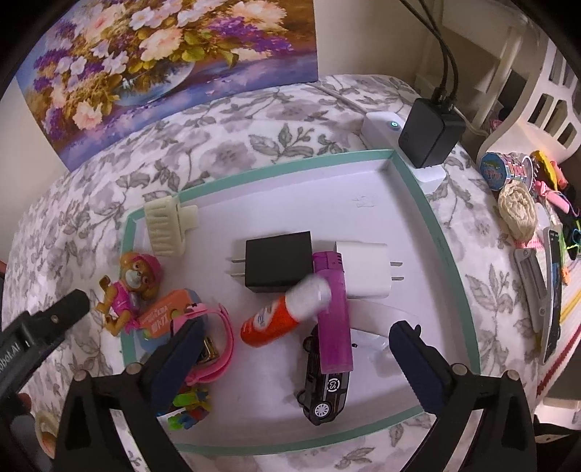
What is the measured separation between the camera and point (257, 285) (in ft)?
0.521

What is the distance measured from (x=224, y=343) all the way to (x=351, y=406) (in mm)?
117

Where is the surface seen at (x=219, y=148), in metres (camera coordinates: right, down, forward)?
(-0.096, -0.137, 0.249)

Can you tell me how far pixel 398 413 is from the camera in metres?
0.139

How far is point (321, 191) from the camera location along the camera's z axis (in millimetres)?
213

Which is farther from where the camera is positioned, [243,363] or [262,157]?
[262,157]

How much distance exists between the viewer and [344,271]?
15.6 centimetres

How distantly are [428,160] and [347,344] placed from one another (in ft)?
0.597

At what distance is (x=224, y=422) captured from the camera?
5.70 inches

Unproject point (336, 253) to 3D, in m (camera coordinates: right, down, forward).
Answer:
(0.029, -0.002, 0.151)

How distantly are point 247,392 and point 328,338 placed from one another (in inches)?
3.51

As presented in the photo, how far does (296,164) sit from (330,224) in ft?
0.215

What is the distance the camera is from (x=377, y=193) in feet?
0.689

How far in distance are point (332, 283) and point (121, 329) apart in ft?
0.613

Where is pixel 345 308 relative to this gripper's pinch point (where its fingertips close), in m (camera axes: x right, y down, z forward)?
(0.031, -0.004, 0.004)

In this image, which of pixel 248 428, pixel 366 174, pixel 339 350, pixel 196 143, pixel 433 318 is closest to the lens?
pixel 339 350

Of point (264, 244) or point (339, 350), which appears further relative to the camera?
point (264, 244)

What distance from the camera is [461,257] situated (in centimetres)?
18.4

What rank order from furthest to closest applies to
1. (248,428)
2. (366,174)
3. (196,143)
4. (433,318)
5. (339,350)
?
(196,143) → (366,174) → (433,318) → (248,428) → (339,350)

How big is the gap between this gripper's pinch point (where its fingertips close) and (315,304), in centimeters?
1.5

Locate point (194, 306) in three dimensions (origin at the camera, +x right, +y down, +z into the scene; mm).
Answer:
(-74, 37, 151)

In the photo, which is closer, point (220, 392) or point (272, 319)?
point (272, 319)

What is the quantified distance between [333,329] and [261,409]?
0.319ft

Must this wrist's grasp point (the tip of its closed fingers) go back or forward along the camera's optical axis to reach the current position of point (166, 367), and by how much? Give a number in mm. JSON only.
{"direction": "back", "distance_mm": 62}

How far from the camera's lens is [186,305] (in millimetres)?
159

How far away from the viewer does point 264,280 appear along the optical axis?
0.158 m

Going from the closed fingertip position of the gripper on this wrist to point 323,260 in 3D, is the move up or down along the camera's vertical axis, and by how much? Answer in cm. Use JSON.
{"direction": "up", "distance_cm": 3.4}
